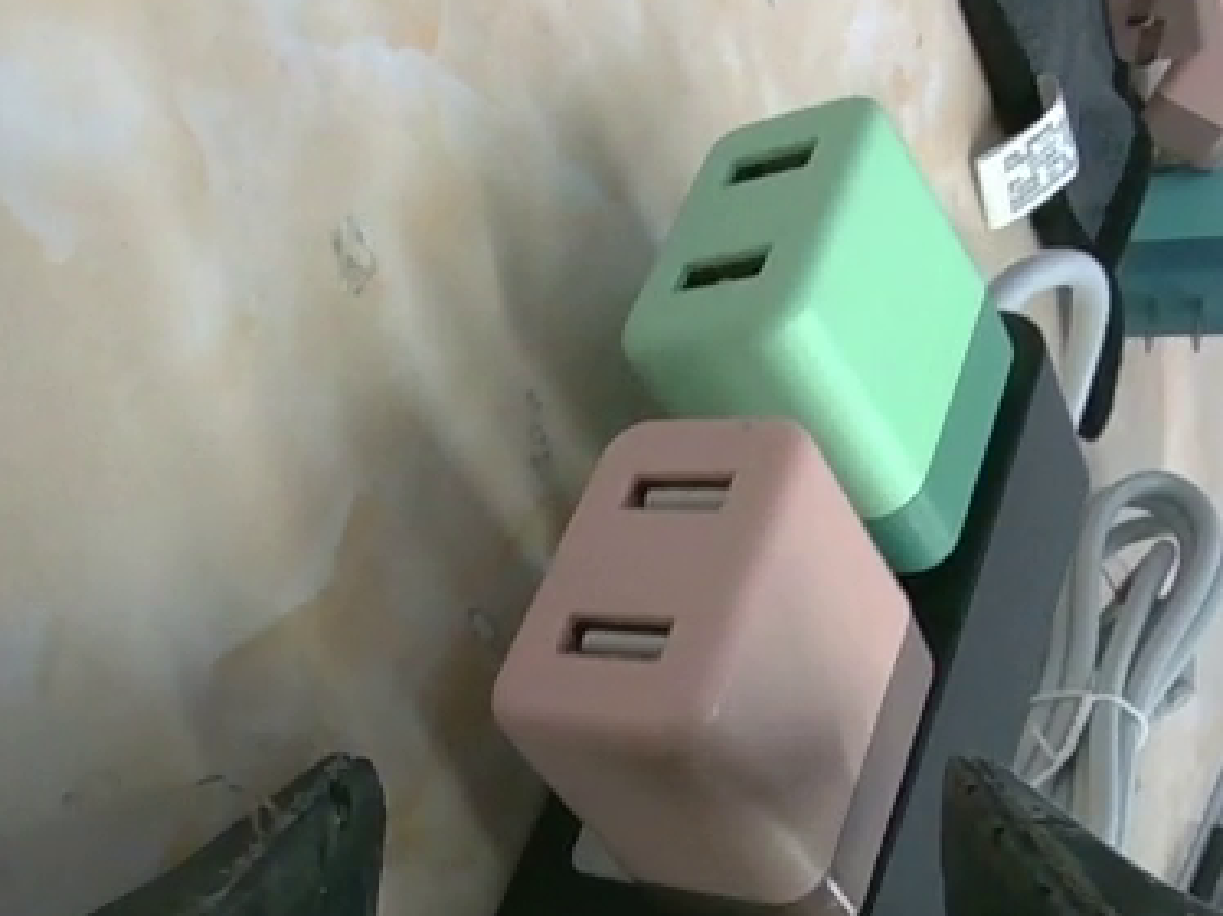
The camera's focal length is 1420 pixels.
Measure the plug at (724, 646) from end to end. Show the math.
Real span ≈ 5.1 cm
Edge pixels: (649, 888), (794, 426)
Span in pixels = √((794 - 649)² + (888 - 426)²) = 484 px
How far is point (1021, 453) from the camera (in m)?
0.188
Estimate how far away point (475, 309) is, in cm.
16.6
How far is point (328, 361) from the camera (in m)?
0.146
